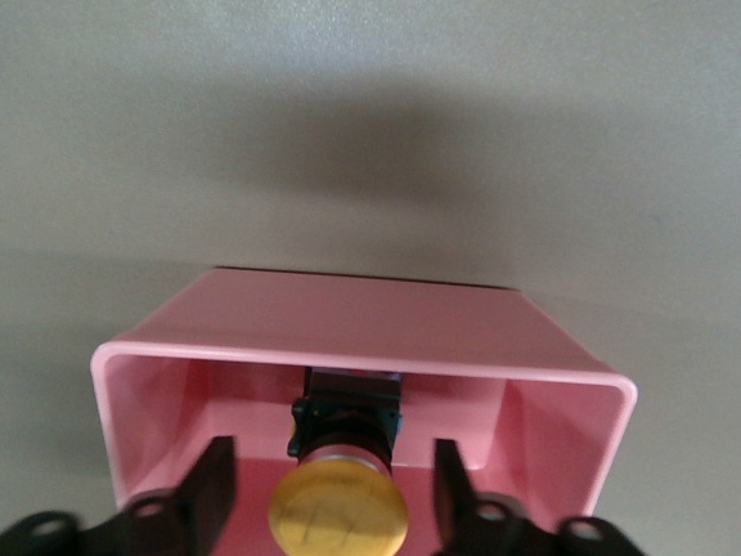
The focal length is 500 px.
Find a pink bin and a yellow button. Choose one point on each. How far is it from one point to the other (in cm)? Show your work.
Pink bin: pixel (534, 411), depth: about 18.9 cm
Yellow button: pixel (338, 520), depth: about 13.2 cm
Gap in the image plane: about 7.2 cm
Depth gap = 18.9 - 13.2 = 5.7 cm
Straight-line distance = sqrt(gap in the image plane^2 + depth gap^2) = sqrt(7.2^2 + 5.7^2) = 9.2 cm
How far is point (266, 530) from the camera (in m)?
0.198
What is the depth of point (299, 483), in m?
0.132
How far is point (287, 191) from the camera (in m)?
0.180
